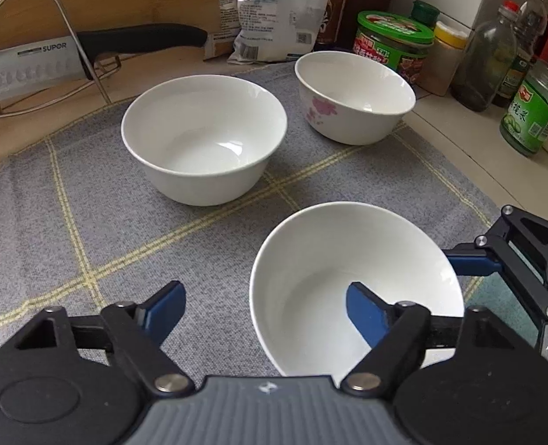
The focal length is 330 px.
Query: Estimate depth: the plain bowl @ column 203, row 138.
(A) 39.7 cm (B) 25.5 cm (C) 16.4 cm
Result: B
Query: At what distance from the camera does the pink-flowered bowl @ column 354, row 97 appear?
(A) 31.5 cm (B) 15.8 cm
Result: A
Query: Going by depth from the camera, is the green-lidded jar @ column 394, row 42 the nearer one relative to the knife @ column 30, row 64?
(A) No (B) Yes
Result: A
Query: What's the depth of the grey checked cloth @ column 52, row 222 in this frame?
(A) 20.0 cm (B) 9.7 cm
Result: A
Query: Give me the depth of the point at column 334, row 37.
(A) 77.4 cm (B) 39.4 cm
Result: B
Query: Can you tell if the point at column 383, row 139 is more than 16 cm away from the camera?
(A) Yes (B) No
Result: A
